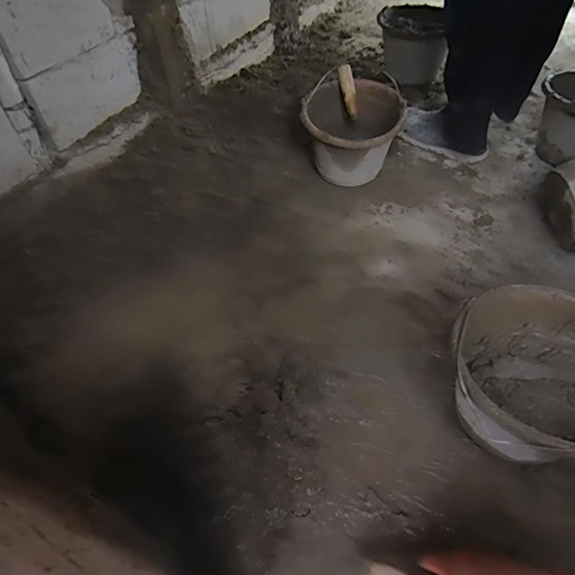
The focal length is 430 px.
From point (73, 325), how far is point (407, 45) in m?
1.223

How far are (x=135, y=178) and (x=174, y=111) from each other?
294 mm

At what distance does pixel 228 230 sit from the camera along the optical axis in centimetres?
90.0

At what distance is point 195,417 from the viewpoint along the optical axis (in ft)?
2.061

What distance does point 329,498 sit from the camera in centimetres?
58.4

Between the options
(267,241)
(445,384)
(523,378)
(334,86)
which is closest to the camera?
(523,378)

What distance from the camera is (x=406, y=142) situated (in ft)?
3.730

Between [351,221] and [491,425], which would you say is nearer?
[491,425]

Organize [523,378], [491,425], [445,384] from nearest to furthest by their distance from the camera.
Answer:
[491,425], [523,378], [445,384]

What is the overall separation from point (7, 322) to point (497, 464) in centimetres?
84.5

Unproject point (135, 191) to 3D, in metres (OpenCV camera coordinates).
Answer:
(-0.355, -0.225, 1.002)

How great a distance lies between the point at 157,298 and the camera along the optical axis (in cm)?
78.4

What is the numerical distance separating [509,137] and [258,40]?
2.879 ft

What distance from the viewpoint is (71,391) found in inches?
27.64

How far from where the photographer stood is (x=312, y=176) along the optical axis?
104.8 cm

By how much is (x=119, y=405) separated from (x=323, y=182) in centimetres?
66.7

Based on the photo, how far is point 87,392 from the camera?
70.2 cm

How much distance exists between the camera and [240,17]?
135.9 cm

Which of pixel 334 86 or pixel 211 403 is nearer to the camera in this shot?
pixel 211 403

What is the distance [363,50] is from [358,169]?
0.876 meters

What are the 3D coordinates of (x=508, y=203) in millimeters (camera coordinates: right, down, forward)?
(487, -186, 947)

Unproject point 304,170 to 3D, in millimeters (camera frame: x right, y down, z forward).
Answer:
(42, -288, 1058)
